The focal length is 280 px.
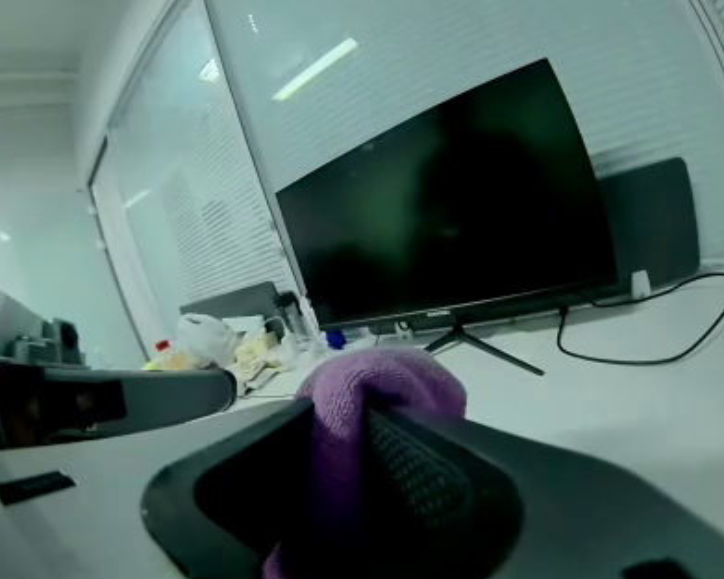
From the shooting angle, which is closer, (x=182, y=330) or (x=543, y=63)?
(x=543, y=63)

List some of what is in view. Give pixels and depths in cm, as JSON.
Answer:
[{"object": "cloth", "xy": [350, 465], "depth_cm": 10.2}, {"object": "monitor", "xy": [447, 202], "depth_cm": 45.9}]

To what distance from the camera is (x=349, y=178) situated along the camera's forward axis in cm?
53.2

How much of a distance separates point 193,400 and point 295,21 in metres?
0.972

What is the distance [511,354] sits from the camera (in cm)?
49.8

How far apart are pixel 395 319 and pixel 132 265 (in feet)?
6.471

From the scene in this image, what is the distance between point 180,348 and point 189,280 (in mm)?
512

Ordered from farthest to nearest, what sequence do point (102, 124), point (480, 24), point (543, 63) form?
point (102, 124) > point (480, 24) > point (543, 63)

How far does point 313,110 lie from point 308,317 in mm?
619

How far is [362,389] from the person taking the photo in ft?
0.351

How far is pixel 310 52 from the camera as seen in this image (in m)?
0.617

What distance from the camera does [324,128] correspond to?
2.248 feet

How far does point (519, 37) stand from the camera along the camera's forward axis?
1.346 feet

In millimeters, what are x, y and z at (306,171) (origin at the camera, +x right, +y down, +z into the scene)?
(-161, -345, 758)

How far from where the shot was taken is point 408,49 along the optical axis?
51.7 cm

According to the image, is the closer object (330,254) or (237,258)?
(330,254)

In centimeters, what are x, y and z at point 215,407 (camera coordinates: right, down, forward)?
(-8.8, 7.5, 15.6)

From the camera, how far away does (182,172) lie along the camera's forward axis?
1.022 metres
